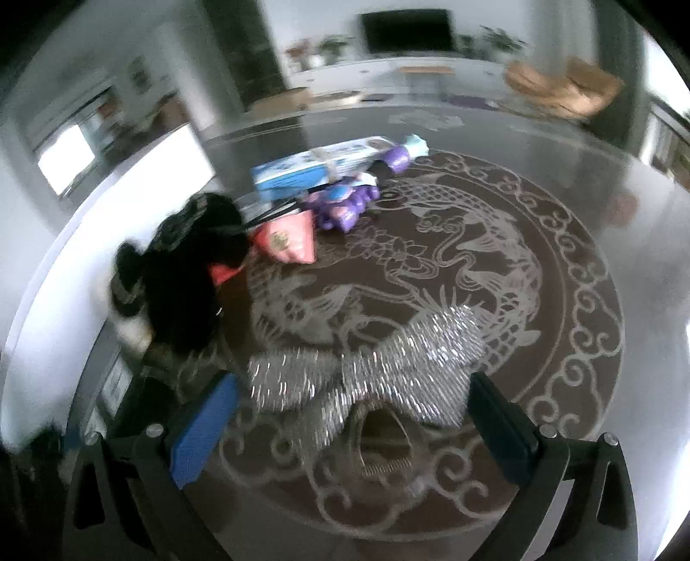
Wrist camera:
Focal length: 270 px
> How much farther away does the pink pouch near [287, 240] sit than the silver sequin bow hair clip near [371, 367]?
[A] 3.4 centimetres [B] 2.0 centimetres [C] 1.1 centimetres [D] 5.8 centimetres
[D]
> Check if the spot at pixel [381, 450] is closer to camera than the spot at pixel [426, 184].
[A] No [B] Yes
[B]
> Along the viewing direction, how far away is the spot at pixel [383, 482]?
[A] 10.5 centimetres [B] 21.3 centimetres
[A]
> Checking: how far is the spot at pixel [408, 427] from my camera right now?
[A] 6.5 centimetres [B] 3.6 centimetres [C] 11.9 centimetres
[C]
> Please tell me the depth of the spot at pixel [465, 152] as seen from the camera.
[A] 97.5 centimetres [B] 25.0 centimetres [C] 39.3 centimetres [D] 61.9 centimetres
[B]
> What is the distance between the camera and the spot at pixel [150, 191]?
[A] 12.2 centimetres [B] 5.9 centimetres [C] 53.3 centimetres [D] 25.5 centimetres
[D]
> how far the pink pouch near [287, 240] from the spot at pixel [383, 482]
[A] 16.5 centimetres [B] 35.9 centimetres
[A]
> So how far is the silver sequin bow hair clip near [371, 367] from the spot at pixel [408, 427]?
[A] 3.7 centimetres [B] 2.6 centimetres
[A]
